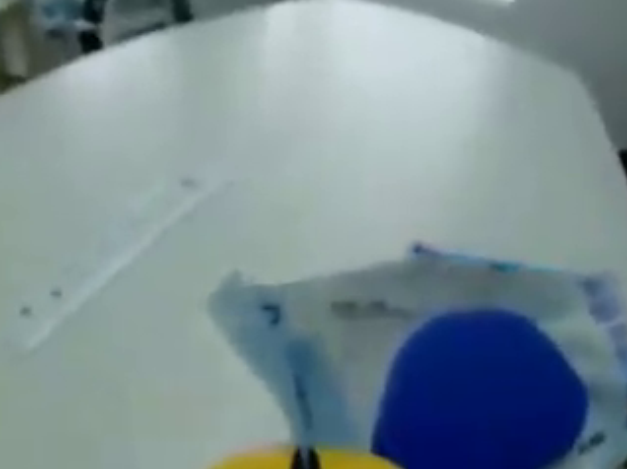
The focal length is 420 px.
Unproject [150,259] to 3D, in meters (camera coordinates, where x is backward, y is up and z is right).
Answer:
(-0.372, -0.021, -0.152)

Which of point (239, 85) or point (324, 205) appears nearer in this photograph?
point (324, 205)

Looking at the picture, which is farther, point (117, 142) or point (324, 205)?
point (117, 142)

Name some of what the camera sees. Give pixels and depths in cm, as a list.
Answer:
- large white table [144, 166]: 48.7 cm

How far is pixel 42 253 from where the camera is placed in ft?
1.175

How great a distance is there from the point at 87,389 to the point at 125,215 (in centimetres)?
20.4

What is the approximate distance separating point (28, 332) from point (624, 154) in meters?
1.910

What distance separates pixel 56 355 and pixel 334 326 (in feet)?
0.863

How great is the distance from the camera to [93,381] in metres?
0.269

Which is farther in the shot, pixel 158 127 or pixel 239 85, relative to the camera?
pixel 239 85

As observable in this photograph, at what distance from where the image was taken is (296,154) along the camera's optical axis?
0.543m

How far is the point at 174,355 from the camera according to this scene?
299mm

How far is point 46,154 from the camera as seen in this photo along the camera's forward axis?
49.4 cm

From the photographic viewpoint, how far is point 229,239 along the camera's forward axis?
40.5 cm

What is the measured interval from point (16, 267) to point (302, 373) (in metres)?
0.365

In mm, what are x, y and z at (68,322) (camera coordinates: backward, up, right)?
(-304, -70, -207)

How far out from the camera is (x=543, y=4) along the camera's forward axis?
1706mm

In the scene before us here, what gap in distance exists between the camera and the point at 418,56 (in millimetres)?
1047
